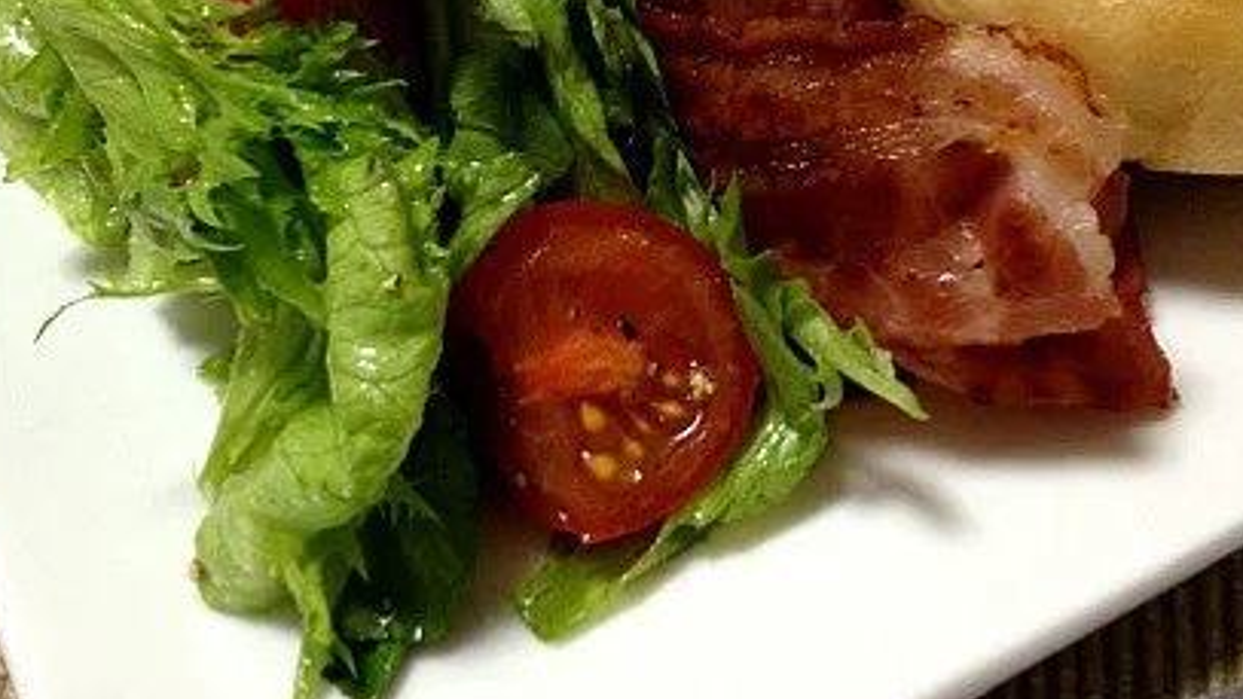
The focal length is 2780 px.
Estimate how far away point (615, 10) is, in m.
0.34
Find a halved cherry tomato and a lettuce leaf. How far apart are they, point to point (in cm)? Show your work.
Halved cherry tomato: at (606, 364), depth ≈ 30.1 cm
Lettuce leaf: at (771, 444), depth ≈ 30.3 cm
Difference across the image ≈ 2.0 cm
Depth difference = 30.3 − 30.1 = 0.2 cm
Total distance = √(difference across the image² + depth difference²) = √(2.0² + 0.2²) = 2.0 cm
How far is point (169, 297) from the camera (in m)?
0.32
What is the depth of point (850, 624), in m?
0.29
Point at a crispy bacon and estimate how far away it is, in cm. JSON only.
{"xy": [890, 132], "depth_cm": 31.1}
